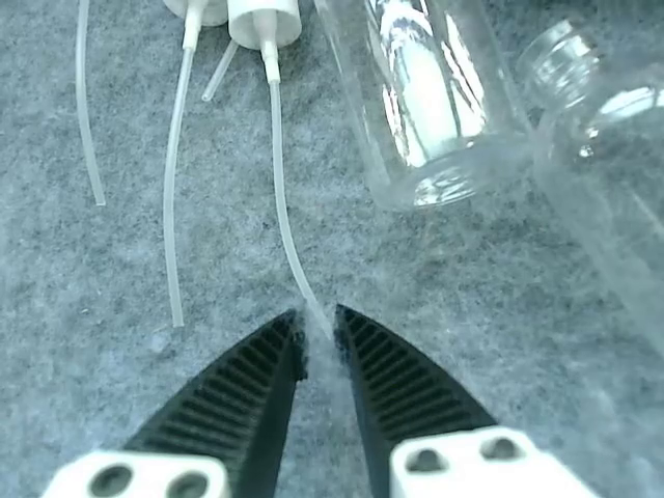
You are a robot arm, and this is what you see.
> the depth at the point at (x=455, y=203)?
5.6 inches
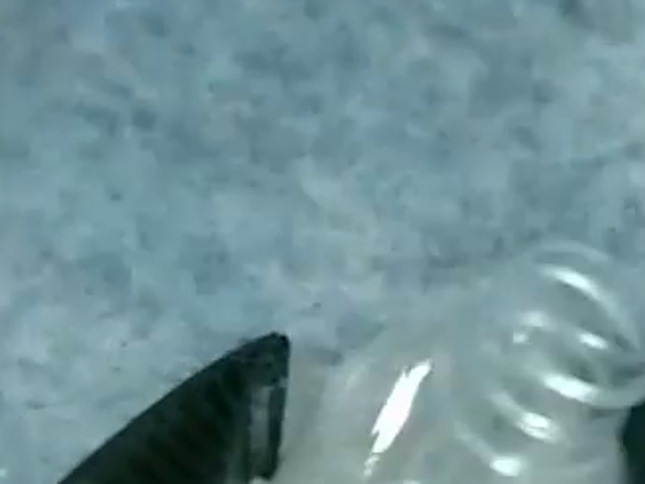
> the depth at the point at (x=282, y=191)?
4.1 inches
